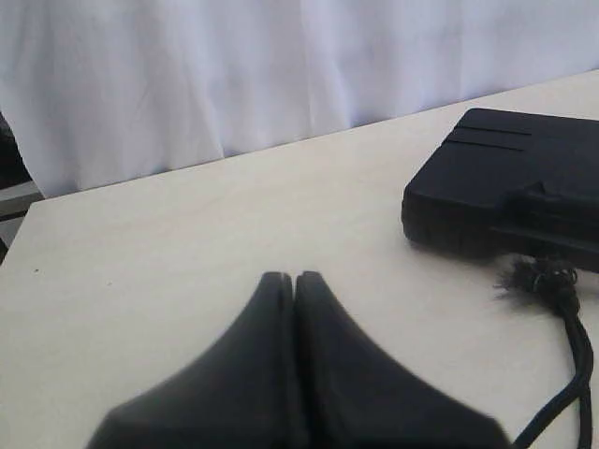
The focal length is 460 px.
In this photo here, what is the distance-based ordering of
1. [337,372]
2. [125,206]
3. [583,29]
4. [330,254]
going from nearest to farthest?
[337,372]
[330,254]
[125,206]
[583,29]

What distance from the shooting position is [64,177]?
662 millimetres

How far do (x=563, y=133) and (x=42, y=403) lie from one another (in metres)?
0.53

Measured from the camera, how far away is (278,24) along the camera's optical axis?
2.033 ft

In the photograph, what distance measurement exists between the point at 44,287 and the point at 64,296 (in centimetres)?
3.6

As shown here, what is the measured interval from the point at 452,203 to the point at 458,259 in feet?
0.18

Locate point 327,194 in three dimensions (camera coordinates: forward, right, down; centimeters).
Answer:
(56.0, 3.6, -1.2)

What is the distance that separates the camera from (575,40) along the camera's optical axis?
740 mm

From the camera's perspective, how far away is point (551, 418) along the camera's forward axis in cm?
28.7

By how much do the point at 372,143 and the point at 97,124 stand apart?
1.258ft

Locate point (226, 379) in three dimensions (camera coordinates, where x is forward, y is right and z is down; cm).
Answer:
(6.7, -1.0, 2.6)

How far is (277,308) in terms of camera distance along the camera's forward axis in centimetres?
9.4

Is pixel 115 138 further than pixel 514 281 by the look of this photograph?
Yes

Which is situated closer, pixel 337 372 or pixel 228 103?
pixel 337 372

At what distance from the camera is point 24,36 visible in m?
0.57

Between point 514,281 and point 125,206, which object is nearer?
point 514,281

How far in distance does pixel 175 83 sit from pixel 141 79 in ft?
0.14

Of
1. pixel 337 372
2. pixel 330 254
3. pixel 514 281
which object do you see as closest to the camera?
pixel 337 372

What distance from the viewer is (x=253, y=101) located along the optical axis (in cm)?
66.6

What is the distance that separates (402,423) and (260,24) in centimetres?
62.2

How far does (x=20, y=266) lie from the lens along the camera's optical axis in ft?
1.72

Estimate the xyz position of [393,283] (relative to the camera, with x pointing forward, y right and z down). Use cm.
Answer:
(40.7, 8.5, 7.1)

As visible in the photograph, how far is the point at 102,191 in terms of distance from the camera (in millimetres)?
662
